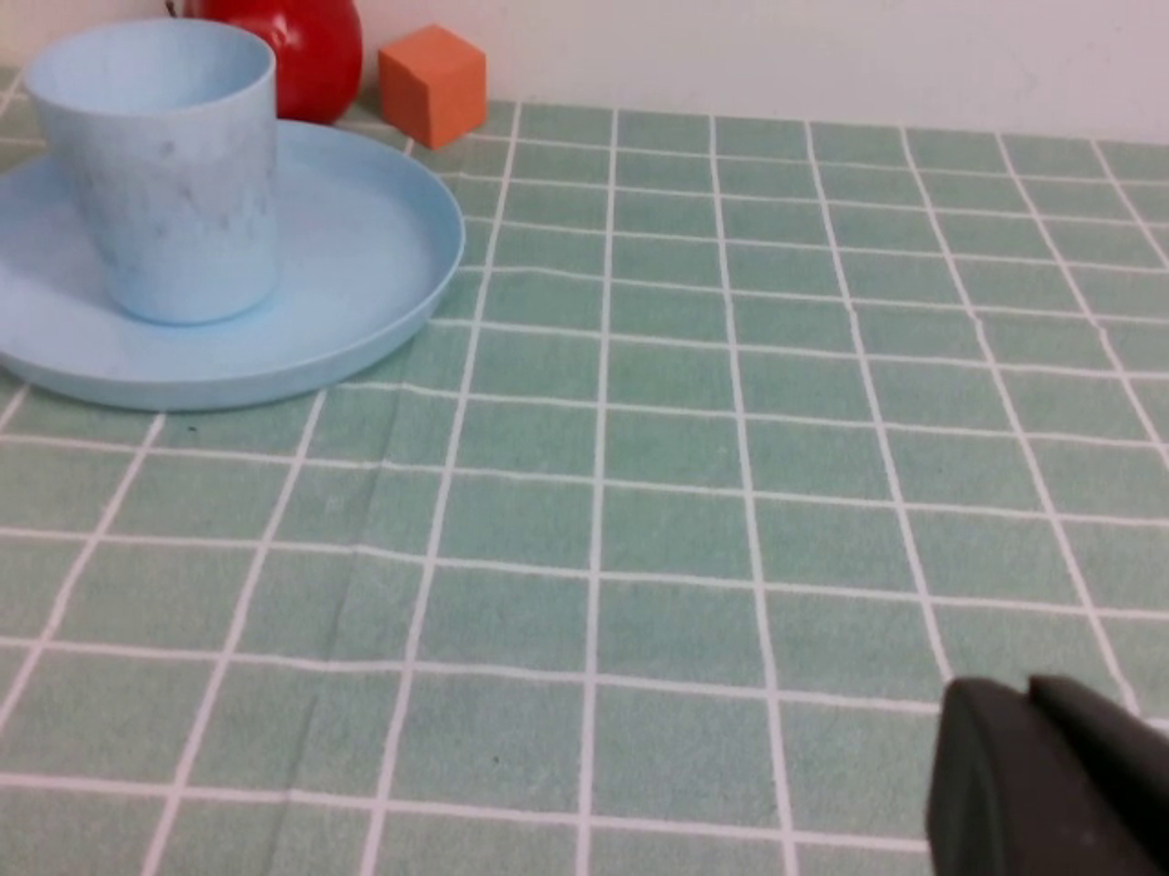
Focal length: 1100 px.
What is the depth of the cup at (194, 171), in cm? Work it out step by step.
True span ≈ 6.5 cm
Opposite edges: (69, 175), (275, 169)
Span in the image = √((275 - 69)² + (175 - 169)²) = 206 px
Distance from the camera = focal length × true span / span in the image = 1100 × 6.5 / 206 = 34.7 cm
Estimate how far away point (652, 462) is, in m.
0.37
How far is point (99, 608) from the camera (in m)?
0.31
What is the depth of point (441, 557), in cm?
33.3
